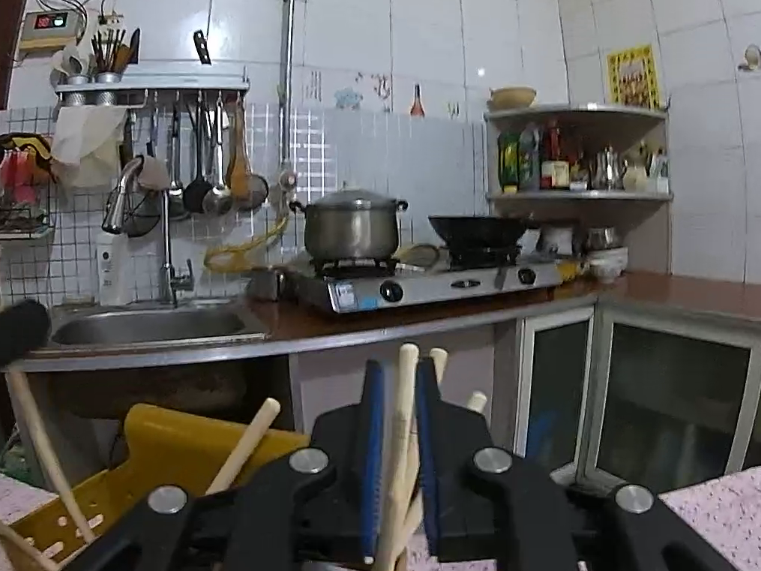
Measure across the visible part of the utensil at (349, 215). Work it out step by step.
Real size ≈ 17.3 cm
Opposite edges: (348, 189), (351, 259)
Size in the image = √((351 − 348)² + (259 − 189)²) = 70 px
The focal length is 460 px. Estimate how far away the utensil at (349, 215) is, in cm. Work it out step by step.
Depth = focal length × real size / size in the image = 460 × 17.3 / 70 = 113.7 cm
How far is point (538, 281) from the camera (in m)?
1.245
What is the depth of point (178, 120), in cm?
117.6
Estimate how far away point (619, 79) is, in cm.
173.7
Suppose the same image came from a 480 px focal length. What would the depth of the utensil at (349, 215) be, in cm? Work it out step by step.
Depth = focal length × real size / size in the image = 480 × 17.3 / 70 = 118.6 cm
